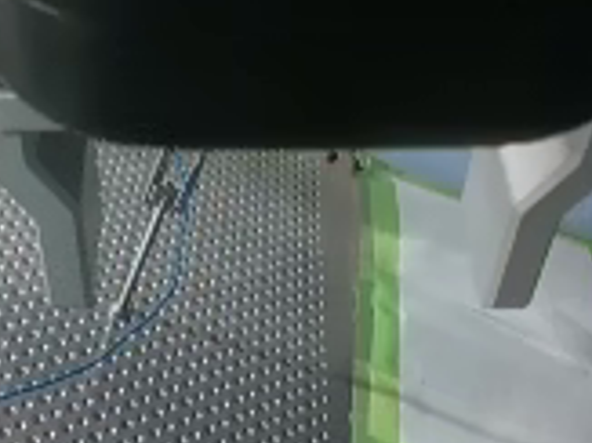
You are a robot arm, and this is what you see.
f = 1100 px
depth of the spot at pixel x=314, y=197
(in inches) Close to 43.4 inches.
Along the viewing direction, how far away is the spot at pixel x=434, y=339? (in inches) The depth is 39.4 inches.
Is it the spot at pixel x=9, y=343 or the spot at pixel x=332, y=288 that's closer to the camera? It's the spot at pixel x=9, y=343.
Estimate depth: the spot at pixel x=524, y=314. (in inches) I'd estimate 43.5 inches.
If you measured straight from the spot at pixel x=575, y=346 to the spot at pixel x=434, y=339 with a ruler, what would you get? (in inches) 6.9 inches or so.
